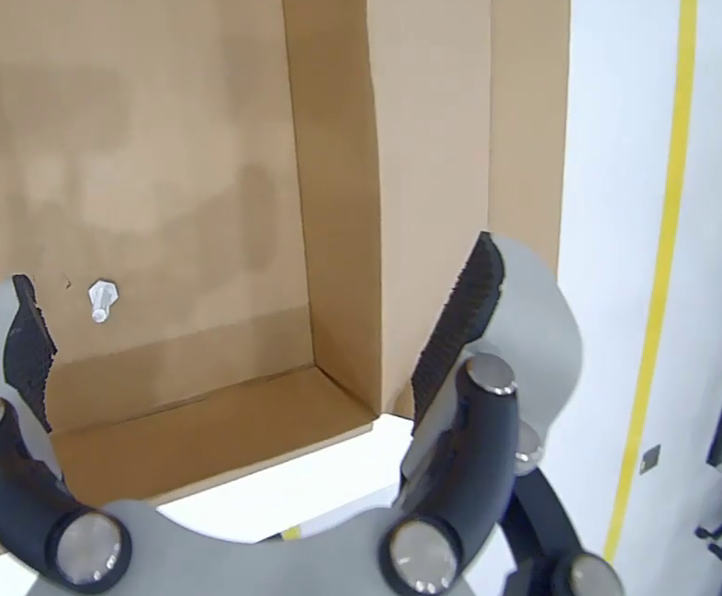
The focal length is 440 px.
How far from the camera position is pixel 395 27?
195 mm

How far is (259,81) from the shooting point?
21.9cm

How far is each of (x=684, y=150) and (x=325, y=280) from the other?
1.807 m

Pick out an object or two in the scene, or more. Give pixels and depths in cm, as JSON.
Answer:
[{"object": "bolt", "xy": [100, 298], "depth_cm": 20.8}, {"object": "box", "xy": [62, 56], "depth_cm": 16.9}]

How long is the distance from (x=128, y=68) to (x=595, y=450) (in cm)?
214.6

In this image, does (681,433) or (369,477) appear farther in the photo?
(681,433)

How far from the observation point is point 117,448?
0.219 m

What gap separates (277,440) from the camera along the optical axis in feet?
0.778

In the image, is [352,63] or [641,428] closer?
[352,63]

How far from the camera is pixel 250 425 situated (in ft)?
0.805

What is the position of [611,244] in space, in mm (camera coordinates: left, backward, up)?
(-793, -1584, 175)

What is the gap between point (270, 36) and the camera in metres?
0.215

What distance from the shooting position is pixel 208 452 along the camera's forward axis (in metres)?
0.224

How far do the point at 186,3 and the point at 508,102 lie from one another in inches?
10.29

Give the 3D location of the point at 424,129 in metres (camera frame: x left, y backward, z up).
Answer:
(-0.033, -0.243, 0.091)

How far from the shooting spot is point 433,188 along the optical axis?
0.266 metres

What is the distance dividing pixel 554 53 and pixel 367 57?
23.9 centimetres

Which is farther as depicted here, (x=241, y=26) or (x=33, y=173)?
(x=241, y=26)
